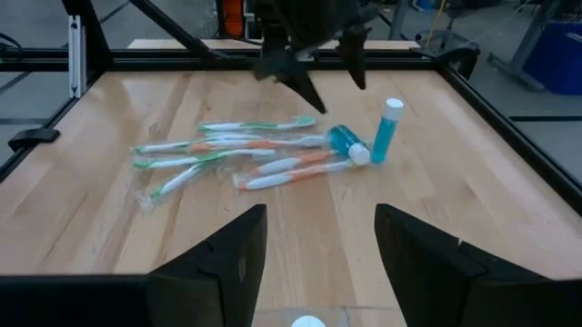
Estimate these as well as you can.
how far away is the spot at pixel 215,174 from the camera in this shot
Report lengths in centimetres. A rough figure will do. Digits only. 39
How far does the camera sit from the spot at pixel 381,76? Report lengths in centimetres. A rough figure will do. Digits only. 63
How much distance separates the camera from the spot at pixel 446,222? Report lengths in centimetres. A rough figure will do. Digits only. 34
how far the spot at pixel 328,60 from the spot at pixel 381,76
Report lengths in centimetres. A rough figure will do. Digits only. 12
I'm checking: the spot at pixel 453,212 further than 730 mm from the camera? no
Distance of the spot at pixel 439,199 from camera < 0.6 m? yes
